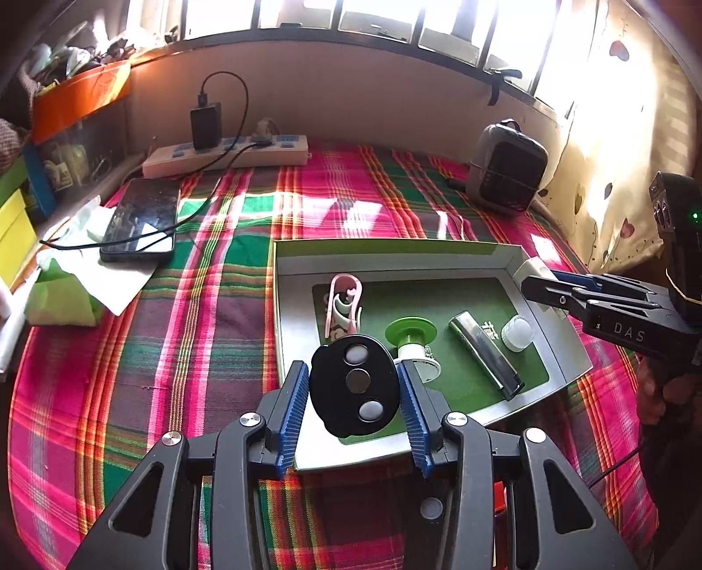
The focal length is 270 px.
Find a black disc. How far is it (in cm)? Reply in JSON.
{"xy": [354, 384], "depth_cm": 11.1}
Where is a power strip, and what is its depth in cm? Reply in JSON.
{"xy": [288, 149], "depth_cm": 32.6}
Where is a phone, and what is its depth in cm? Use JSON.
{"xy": [147, 206], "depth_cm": 21.5}
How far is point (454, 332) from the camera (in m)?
0.199
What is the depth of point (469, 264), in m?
0.242
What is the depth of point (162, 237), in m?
0.199
